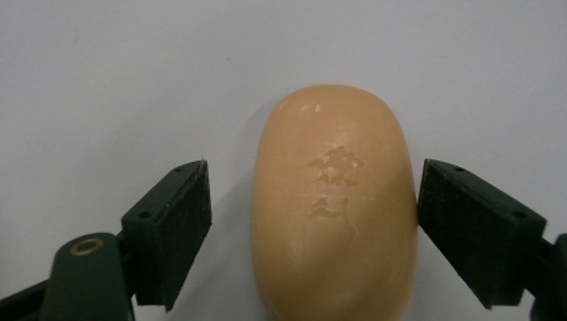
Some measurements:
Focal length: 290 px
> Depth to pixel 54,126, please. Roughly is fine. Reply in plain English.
The distance between the camera and pixel 54,126 comes out to 5 inches.
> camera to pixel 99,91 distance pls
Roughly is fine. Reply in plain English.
The camera sees pixel 99,91 at a depth of 6 inches.
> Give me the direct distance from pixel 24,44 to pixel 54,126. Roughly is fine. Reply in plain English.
Pixel 24,44 and pixel 54,126 are 2 inches apart.
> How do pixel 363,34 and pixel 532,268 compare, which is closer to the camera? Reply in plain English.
In the depth comparison of pixel 363,34 and pixel 532,268, the closer one is pixel 532,268.
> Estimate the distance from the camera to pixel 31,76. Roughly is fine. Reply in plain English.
Along the camera's viewing axis, pixel 31,76 is 6 inches out.
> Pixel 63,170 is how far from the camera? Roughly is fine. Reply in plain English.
Looking through the camera, pixel 63,170 is about 5 inches away.
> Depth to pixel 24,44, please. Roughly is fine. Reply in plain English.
Along the camera's viewing axis, pixel 24,44 is 6 inches out.
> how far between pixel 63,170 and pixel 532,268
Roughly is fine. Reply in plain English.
The estimated distance from pixel 532,268 to pixel 63,170 is 7 inches.
